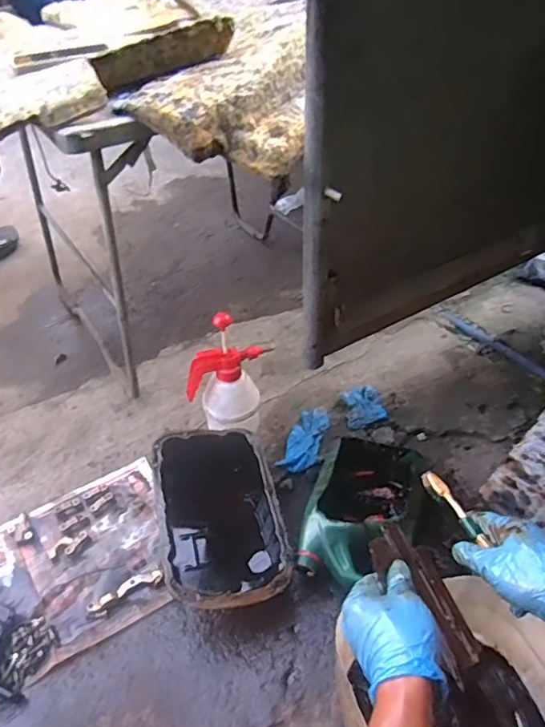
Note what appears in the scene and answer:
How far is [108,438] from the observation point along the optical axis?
1210 mm

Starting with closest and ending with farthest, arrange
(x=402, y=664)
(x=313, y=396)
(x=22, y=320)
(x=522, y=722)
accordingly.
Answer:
1. (x=402, y=664)
2. (x=522, y=722)
3. (x=313, y=396)
4. (x=22, y=320)

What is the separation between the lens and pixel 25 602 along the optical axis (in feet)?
3.126

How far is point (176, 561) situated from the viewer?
886mm

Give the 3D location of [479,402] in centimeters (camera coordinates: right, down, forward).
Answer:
(46.5, 9.3, 128.2)

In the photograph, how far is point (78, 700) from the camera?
2.754ft

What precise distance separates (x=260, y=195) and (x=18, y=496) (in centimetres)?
114.3

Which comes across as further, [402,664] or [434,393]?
[434,393]

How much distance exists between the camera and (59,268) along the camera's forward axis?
1582mm

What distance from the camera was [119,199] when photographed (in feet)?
6.653

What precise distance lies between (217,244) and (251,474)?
91.5 cm

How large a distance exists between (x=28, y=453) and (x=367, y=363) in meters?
0.809

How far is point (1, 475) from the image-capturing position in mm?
1130

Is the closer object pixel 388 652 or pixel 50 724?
pixel 388 652

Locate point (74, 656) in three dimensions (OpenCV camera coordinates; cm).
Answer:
(-33.0, 49.0, 89.7)

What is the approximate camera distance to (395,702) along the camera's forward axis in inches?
15.77

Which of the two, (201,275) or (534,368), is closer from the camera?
(534,368)

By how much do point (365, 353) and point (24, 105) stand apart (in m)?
0.913

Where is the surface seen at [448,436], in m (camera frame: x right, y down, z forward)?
(0.383, 0.164, 1.238)

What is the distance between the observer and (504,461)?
115.5 centimetres

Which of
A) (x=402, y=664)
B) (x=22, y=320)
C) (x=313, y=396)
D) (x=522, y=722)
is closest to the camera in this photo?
(x=402, y=664)

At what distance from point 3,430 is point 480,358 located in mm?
1114

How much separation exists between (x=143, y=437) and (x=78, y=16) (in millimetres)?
951
